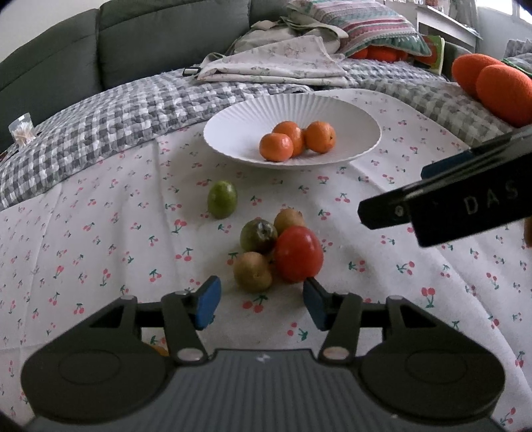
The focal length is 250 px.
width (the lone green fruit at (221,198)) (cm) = 3
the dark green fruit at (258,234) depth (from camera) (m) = 0.18
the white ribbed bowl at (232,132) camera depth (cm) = 30
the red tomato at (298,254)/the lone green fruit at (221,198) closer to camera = red tomato
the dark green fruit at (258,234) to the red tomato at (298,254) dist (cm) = 3
